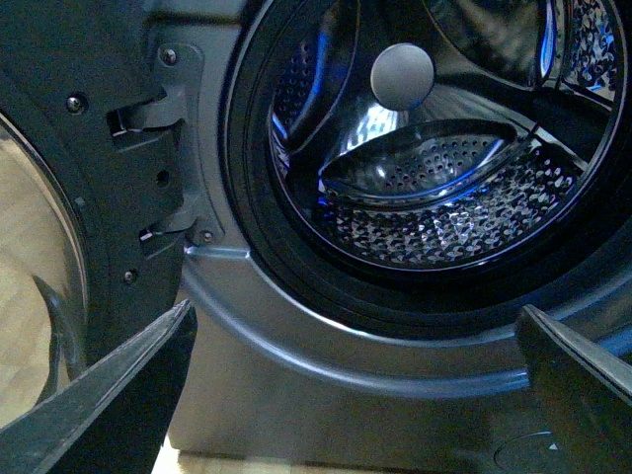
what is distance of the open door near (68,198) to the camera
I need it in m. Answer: About 0.220 metres.
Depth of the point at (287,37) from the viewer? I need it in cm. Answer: About 26.5 centimetres.
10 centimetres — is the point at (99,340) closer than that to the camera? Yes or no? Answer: No.
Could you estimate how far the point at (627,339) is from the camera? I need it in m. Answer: About 0.396 metres.
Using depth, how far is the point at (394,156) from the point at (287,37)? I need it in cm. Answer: About 47.8 centimetres.
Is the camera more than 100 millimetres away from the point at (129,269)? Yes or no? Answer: Yes.
